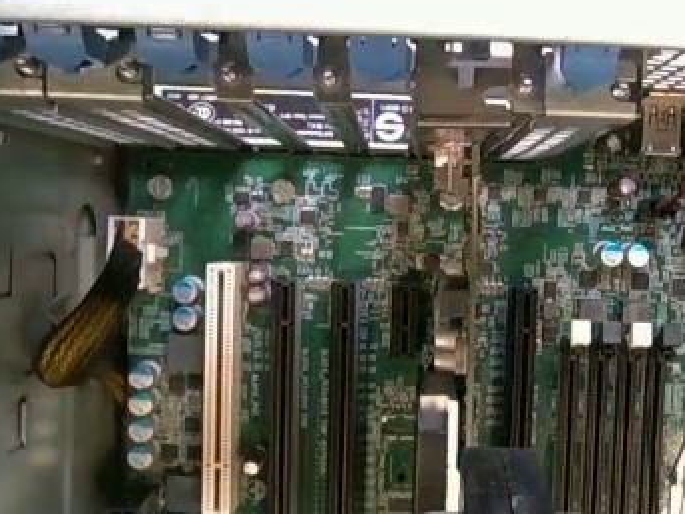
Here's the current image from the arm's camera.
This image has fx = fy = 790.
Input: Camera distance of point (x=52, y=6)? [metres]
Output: 0.124 metres
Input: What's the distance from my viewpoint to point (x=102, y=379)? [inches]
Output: 10.8 inches
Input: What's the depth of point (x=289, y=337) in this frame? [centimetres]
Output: 27.1 centimetres
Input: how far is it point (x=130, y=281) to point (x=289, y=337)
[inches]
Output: 2.6 inches
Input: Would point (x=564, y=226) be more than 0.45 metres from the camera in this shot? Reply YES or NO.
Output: NO
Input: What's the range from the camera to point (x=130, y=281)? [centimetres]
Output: 22.2 centimetres
